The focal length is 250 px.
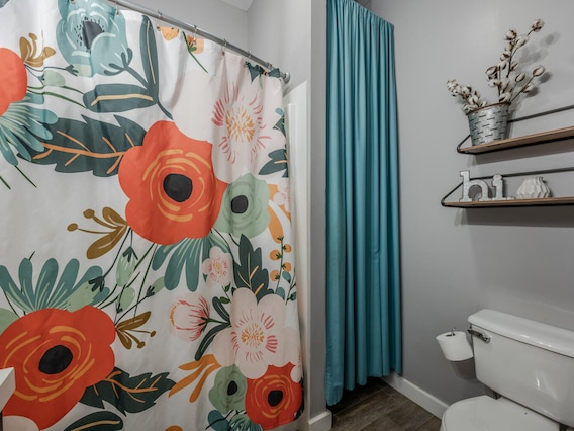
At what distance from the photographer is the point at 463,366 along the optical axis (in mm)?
1297

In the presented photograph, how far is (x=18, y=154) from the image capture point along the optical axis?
0.79 metres

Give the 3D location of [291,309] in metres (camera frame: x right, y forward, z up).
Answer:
(0.02, 1.22, -0.45)

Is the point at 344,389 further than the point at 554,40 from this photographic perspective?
Yes

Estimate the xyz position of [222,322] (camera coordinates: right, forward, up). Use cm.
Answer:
(-29, 111, -47)

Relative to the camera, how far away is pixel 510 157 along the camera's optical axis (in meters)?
1.16

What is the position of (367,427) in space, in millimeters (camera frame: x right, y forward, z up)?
(421, 1334, -1114)

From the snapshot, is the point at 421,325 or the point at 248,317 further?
the point at 421,325

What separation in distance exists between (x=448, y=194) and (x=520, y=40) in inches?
26.3

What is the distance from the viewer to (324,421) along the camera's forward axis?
4.27 feet

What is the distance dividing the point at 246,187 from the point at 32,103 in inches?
30.6

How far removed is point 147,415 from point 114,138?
3.44ft

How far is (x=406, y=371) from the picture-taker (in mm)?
1560

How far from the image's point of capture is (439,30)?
4.56 feet

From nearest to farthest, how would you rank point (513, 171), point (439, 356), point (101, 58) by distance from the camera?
point (101, 58), point (513, 171), point (439, 356)

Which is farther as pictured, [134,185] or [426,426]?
[426,426]

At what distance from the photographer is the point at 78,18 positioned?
867 mm

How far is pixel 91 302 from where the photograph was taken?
87cm

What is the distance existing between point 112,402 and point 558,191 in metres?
1.89

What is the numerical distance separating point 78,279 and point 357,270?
125 centimetres

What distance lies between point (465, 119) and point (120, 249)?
168 centimetres

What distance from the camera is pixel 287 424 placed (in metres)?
1.25

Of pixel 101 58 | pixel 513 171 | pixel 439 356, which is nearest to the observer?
pixel 101 58
